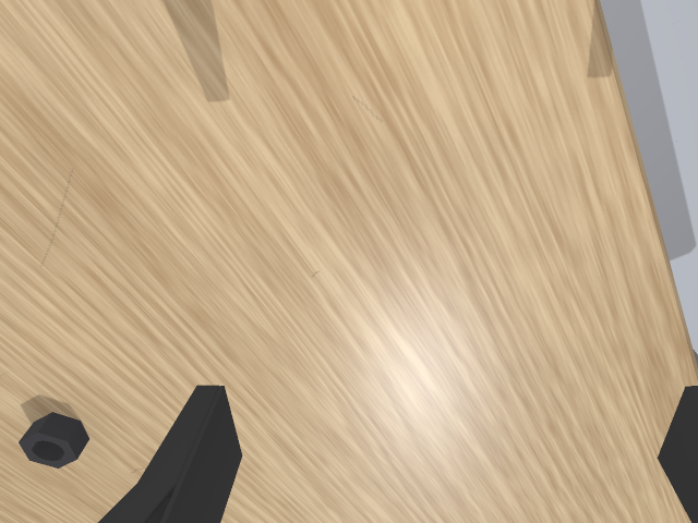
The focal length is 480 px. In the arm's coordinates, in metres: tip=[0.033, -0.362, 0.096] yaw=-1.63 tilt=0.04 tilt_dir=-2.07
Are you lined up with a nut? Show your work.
Nut: at (57, 433)
Spot straight below the gripper: (425, 263)
Gap right in the picture ≈ -0.143 m
Gap up in the picture ≈ -0.071 m
Picture right, in the arm's axes = (cos(yaw), sin(yaw)) = (cos(-1.63), sin(-1.63)) = (-0.059, -0.998)
Picture up, in the arm's axes = (-sin(yaw), cos(yaw)) = (0.998, -0.059)
Move = gap right · picture right + gap up · picture up = -0.143 · (-0.059, -0.998) + (-0.071) · (0.998, -0.059) = (-0.062, 0.147) m
Goal = tip + move = (0.033, -0.362) + (-0.062, 0.147) = (-0.029, -0.215) m
Distance to move = √((-0.062)² + 0.147²) = 0.160 m
Lined up (within 0.02 m)? 0.160 ≥ 0.02, so no
